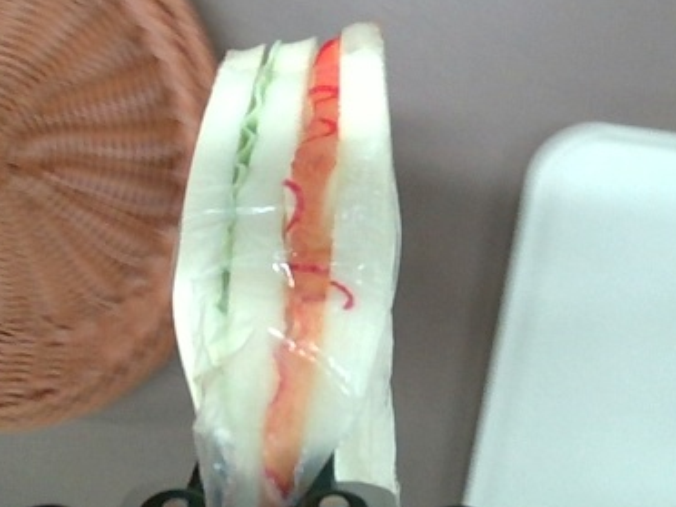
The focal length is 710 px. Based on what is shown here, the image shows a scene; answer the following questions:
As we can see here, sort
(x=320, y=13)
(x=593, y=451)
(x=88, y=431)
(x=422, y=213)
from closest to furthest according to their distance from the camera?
1. (x=320, y=13)
2. (x=422, y=213)
3. (x=593, y=451)
4. (x=88, y=431)

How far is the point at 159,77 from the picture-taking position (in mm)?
355

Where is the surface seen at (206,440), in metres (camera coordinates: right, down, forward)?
(-0.025, 0.035, 0.132)

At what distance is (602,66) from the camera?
353 millimetres

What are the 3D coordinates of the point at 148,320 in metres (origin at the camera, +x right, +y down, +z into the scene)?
(-0.097, 0.034, 0.362)

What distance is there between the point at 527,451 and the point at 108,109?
11.82 inches

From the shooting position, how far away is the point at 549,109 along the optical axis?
1.182 ft

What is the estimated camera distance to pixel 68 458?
440 mm

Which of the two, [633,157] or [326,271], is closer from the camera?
[326,271]

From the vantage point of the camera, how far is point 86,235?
38.2cm

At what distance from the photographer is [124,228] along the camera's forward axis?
1.245 ft

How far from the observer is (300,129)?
168 mm

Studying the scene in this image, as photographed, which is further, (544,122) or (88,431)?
(88,431)

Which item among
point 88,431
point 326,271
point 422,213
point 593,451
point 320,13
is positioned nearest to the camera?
point 326,271

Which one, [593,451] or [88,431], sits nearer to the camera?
[593,451]

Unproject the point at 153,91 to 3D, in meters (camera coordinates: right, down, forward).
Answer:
(-0.095, -0.083, 0.358)

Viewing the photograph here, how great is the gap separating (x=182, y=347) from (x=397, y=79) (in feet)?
0.831

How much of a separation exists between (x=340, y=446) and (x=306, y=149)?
0.067 meters

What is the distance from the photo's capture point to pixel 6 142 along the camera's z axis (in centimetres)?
37.1

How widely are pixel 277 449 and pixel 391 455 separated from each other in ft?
0.118

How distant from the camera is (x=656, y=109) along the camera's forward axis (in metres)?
0.356

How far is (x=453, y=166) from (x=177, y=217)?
0.147 metres

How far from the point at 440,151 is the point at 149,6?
162 millimetres
